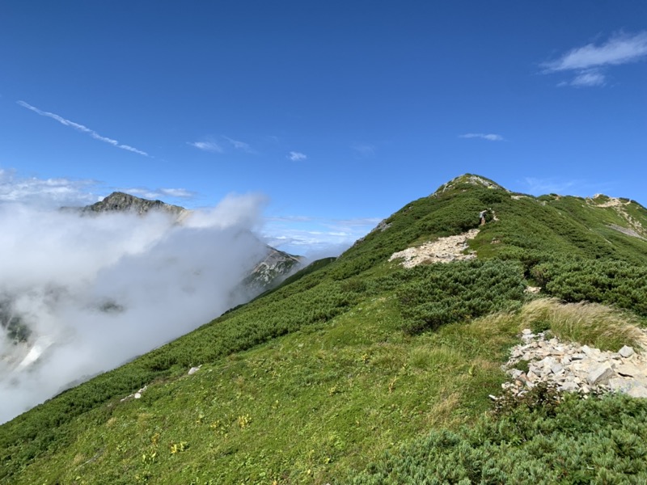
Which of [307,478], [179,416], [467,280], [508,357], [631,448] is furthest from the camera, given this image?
[467,280]

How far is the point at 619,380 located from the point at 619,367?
0.98m

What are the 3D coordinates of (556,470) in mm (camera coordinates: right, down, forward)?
(4388, 4311, 6520)

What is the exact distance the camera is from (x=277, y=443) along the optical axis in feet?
35.6

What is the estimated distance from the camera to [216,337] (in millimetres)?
27172

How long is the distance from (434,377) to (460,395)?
5.11ft

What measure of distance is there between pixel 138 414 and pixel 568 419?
1703cm

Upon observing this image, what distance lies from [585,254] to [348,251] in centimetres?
3541

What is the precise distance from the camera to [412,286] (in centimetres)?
2245

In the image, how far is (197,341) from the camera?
90.9 feet

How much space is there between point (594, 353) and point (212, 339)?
23900mm

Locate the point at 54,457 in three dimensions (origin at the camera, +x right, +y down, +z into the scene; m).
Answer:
(-11.92, 9.56, 15.32)

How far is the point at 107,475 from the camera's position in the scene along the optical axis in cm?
1240

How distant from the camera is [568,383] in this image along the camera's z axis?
9.51m

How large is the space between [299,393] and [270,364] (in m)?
3.77

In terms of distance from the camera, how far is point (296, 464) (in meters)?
9.54

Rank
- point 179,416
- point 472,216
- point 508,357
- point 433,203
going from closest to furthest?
point 508,357 → point 179,416 → point 472,216 → point 433,203

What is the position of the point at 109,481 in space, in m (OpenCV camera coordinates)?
(-7.45, 8.33, 12.04)

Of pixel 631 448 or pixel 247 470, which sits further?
pixel 247 470

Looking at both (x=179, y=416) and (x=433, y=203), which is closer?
(x=179, y=416)

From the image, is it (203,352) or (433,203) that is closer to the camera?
(203,352)

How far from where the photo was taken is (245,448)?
11.1m

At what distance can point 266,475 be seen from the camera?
31.6ft
